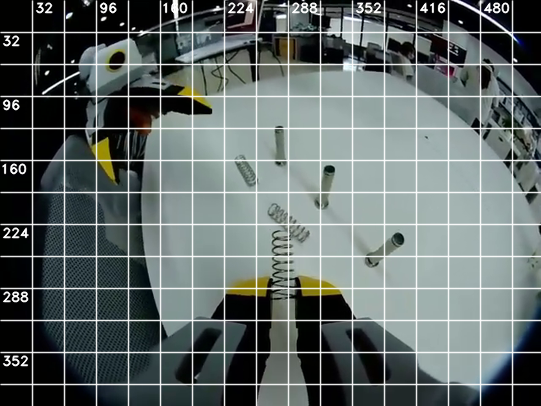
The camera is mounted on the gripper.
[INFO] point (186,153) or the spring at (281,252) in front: spring at (281,252)
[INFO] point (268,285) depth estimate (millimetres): 95
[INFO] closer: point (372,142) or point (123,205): point (123,205)
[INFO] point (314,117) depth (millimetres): 334
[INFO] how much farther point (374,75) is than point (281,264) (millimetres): 459
